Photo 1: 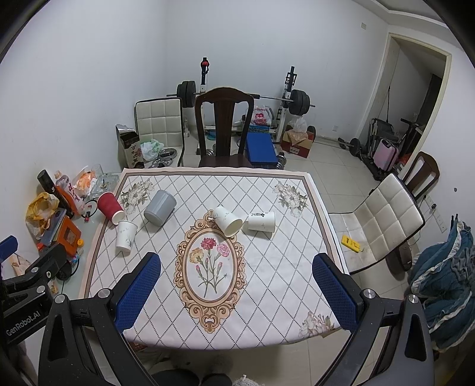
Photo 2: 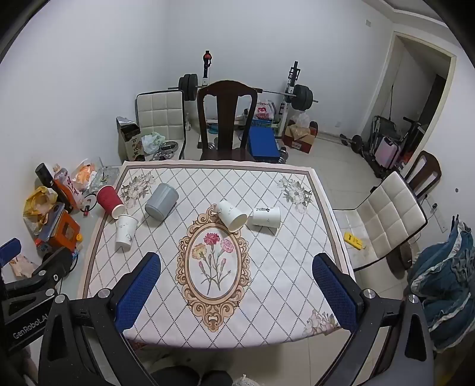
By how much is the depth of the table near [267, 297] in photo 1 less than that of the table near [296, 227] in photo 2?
141 mm
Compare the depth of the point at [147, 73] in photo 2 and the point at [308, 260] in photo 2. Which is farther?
the point at [147, 73] in photo 2
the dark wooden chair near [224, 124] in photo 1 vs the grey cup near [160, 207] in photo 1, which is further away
the dark wooden chair
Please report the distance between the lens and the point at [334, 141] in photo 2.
2587 mm
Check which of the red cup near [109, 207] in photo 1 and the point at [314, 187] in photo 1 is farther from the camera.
the point at [314, 187] in photo 1
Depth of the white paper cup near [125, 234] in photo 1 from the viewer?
501 mm
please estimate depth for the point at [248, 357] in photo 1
803 mm
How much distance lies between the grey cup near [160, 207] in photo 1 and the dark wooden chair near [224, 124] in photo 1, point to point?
920 mm
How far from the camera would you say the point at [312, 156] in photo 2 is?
2175 mm
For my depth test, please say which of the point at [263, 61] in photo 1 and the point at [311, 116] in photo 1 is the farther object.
the point at [311, 116] in photo 1
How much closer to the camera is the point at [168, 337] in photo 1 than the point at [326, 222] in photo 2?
272 mm
